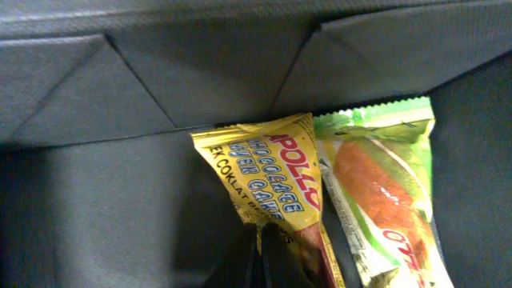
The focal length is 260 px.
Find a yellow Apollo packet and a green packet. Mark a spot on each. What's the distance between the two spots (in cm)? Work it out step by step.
Yellow Apollo packet: pixel (260, 155), depth ≈ 9.2 cm
Green packet: pixel (372, 137), depth ≈ 10.8 cm
Offset in the image plane ≈ 4.7 cm
Depth offset = 10.8 − 9.2 = 1.6 cm
Total distance = √(offset in the image plane² + depth offset²) = √(4.7² + 1.6²) = 5.0 cm
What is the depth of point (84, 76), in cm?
6.1
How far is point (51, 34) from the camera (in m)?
0.05
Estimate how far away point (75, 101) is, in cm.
7.3
